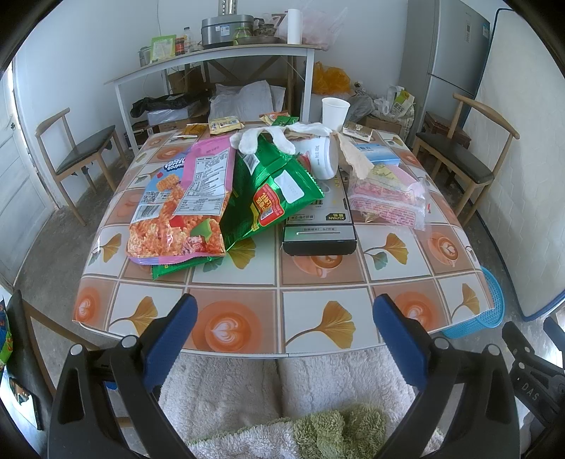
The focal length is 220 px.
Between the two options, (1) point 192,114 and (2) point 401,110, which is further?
(2) point 401,110

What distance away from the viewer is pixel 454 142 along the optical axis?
0.812m

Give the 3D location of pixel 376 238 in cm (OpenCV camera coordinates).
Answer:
(12.5, 0.2, 27.2)

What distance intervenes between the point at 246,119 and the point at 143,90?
983mm

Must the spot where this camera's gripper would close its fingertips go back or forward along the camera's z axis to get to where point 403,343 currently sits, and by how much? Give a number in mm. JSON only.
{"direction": "back", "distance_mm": 60}

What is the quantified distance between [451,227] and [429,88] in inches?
63.30

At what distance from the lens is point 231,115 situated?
1272 mm

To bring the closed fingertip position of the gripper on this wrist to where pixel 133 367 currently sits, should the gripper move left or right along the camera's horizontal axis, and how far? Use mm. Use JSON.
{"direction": "left", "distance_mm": 49}

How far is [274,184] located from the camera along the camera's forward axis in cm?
24.9

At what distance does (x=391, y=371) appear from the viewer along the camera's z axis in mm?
200

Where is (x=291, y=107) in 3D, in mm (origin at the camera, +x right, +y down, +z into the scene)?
(62, -991, 1442)

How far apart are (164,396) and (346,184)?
15.83 inches

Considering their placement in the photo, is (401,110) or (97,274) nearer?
(97,274)

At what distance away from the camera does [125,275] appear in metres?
0.218

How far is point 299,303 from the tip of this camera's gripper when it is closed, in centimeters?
8.7

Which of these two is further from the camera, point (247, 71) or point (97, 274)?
point (247, 71)

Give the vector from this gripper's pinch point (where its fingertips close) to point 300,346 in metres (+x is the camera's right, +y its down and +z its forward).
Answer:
(0.016, 0.065, 0.050)

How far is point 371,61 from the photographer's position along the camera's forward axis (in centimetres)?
143.1

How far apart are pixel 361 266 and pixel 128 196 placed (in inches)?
15.81

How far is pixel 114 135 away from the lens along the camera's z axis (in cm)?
94.3

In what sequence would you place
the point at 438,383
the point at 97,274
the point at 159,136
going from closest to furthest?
the point at 438,383 < the point at 97,274 < the point at 159,136

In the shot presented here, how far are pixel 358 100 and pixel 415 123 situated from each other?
58.0 cm

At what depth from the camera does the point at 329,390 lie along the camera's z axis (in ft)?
0.667

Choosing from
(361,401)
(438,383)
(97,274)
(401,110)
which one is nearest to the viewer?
(438,383)

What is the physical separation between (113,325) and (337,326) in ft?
0.799

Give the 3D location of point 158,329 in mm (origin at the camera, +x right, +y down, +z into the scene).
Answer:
(-50, 37, 71)

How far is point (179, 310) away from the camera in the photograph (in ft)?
0.279
